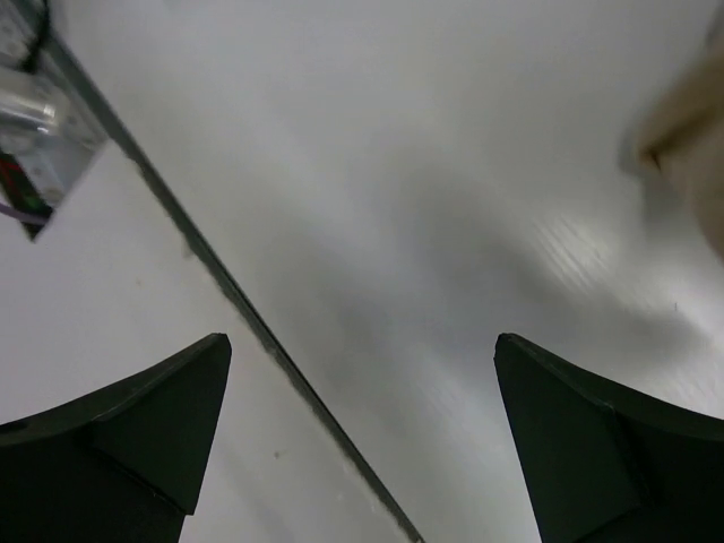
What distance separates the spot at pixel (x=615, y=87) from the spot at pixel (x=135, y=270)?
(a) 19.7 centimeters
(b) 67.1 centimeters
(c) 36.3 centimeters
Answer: c
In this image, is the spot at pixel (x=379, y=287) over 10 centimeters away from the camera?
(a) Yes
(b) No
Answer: a
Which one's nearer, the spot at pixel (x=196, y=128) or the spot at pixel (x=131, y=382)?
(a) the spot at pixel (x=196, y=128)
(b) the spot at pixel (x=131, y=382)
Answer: b
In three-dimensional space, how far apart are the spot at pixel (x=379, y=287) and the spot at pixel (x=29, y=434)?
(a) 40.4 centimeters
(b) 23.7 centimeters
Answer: b
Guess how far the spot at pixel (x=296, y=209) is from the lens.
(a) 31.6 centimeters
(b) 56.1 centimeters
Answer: a
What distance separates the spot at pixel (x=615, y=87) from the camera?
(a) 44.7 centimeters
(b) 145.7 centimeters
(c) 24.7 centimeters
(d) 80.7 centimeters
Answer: c
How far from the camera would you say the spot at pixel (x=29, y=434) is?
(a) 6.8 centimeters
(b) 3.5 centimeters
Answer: a
